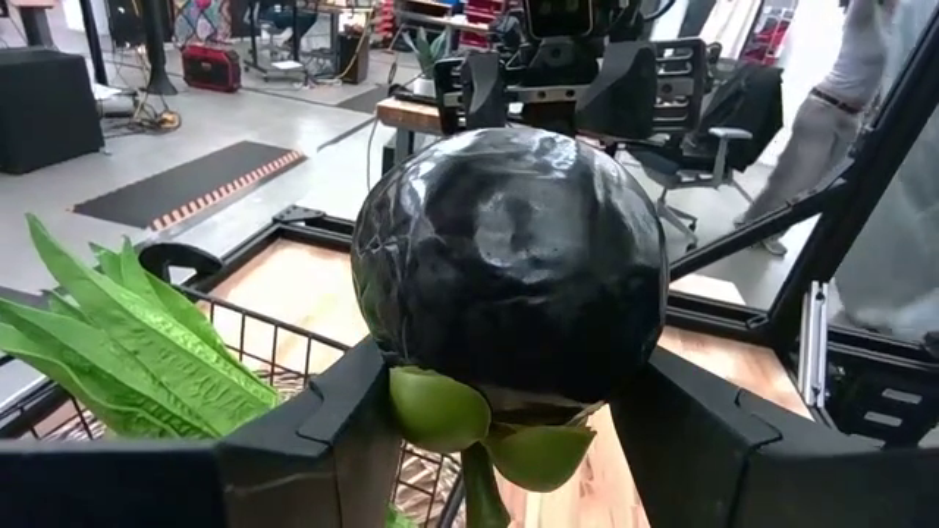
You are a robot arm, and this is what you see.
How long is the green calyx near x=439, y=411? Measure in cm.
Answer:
1.9 cm.
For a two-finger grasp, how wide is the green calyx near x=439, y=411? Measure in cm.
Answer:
1.3 cm.
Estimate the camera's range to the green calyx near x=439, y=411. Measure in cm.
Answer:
8.1 cm.
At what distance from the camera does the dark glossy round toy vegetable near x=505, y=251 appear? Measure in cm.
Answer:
7.9 cm.
